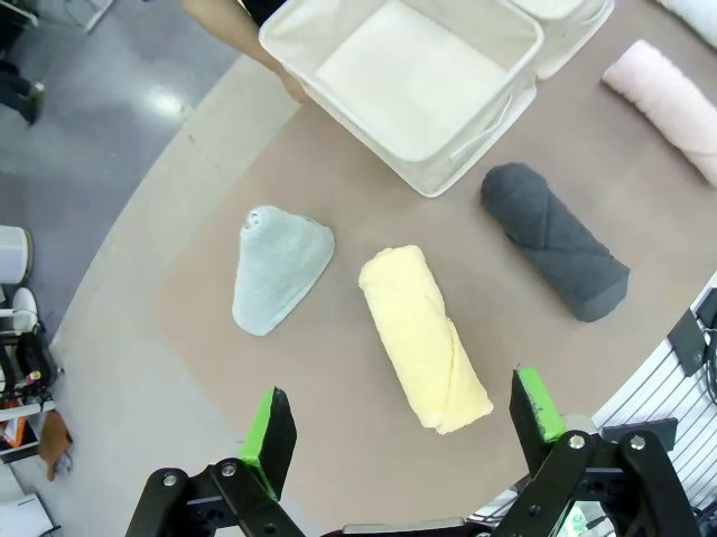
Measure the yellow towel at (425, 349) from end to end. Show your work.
Actual size: about 22.2 cm
Opposite edges: (380, 251), (461, 426)
Apparent size = sqrt((461 - 380)^2 + (426 - 251)^2) = 193 px
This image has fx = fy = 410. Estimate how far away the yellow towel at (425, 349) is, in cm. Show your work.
Distance from the camera = focal length * actual size / apparent size = 410 * 22.2 / 193 = 47.2 cm
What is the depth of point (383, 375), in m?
0.527
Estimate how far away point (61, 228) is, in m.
2.027
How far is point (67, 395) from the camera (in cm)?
198.8
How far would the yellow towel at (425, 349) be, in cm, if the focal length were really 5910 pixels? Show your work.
Distance from the camera = focal length * actual size / apparent size = 5910 * 22.2 / 193 = 679.8 cm
